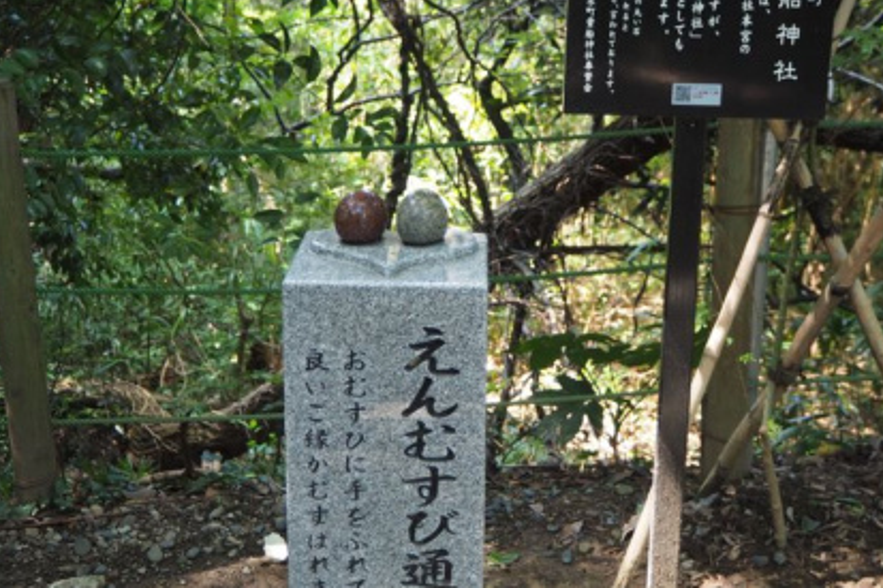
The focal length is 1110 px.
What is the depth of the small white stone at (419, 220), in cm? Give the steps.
Endpoints: (422, 187), (422, 246)
Real size ≈ 13.3 cm
Size in pixels = 246 − 187 = 59 px
Depth = focal length × real size ÷ size in pixels = 1110 × 13.3 ÷ 59 = 250.2 cm
